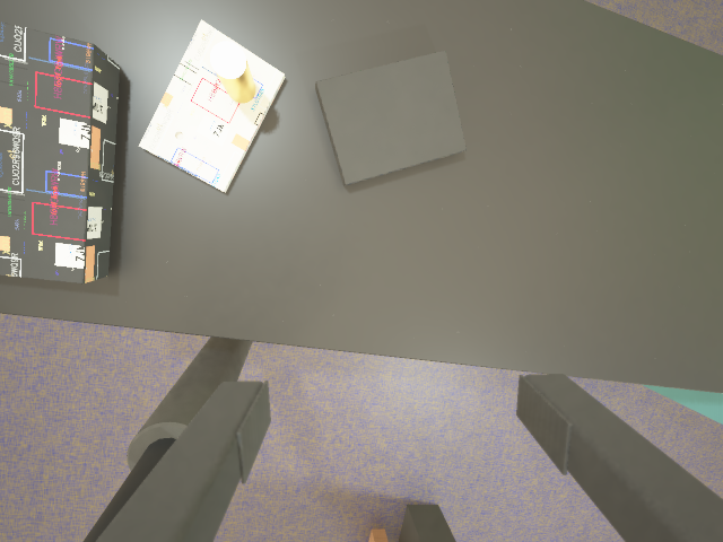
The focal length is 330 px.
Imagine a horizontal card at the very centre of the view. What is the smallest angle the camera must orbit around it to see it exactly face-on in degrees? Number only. 14
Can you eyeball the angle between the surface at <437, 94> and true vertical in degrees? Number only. 90
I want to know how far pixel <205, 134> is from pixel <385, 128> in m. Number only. 0.202
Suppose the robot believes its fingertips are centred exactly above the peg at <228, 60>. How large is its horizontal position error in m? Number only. 0.213
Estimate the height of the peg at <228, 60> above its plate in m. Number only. 0.064
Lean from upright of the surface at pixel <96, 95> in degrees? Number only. 1
